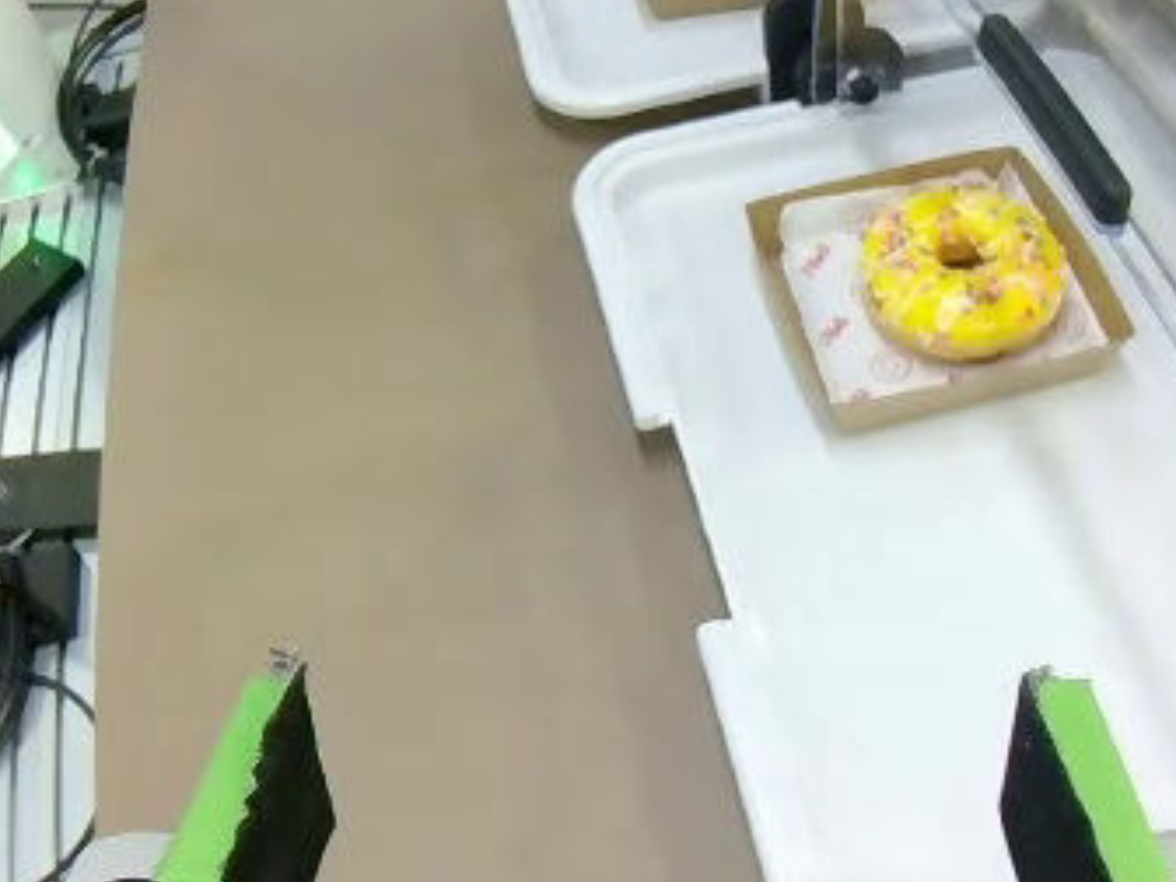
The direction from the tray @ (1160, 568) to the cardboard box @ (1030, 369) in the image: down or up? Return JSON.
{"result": "up"}
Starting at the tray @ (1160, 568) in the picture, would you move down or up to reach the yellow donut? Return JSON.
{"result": "up"}
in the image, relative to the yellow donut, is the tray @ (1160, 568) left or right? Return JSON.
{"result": "right"}
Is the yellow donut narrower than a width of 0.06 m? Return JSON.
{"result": false}
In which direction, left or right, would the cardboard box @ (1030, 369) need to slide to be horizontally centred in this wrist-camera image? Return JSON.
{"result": "left"}
